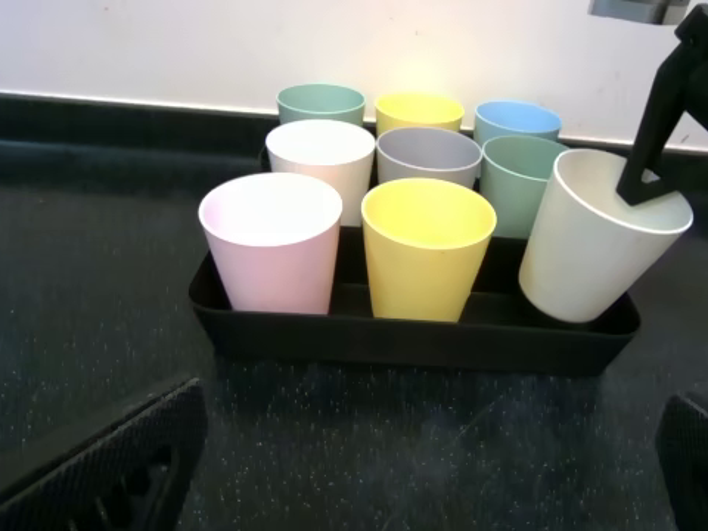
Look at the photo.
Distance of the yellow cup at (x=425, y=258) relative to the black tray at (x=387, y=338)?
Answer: About 56 millimeters, straight-line.
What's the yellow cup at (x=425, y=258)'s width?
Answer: Approximately 66 millimeters.
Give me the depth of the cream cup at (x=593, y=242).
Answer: 242 millimeters.
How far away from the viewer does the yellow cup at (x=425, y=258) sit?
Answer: 247 millimeters from the camera.
